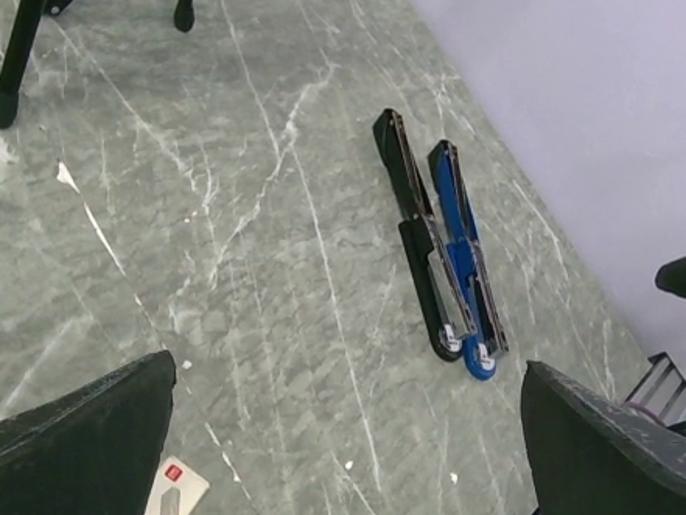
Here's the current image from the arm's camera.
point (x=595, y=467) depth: 3.7 inches
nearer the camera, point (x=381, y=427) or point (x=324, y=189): Point (x=381, y=427)
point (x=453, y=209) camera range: 26.0 inches
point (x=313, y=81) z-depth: 26.5 inches
